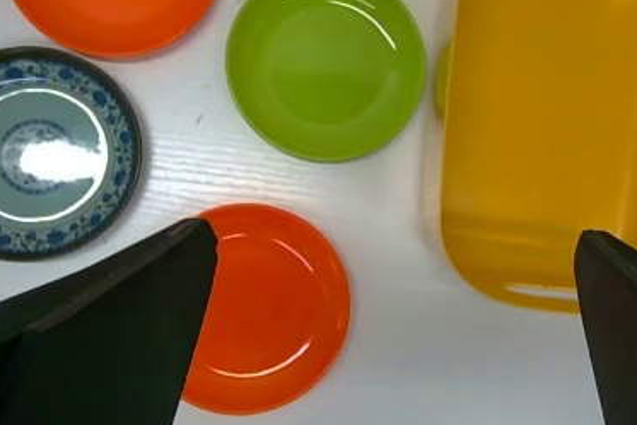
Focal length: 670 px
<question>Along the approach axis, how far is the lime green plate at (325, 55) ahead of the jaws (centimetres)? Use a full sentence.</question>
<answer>Along the gripper's pointing direction, the lime green plate at (325, 55) lies ahead of the fingertips by 31.4 centimetres.</answer>
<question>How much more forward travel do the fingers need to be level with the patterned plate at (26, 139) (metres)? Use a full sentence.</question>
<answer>In the gripper's forward direction, the gap from the tips to the patterned plate at (26, 139) measures 0.232 metres.</answer>
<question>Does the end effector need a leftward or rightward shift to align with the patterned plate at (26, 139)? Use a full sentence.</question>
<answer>The patterned plate at (26, 139) is positioned to the gripper's left.</answer>
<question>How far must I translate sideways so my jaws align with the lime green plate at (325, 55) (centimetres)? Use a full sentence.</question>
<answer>The horizontal offset in the image from the tool tip to the lime green plate at (325, 55) is 6.9 centimetres left.</answer>
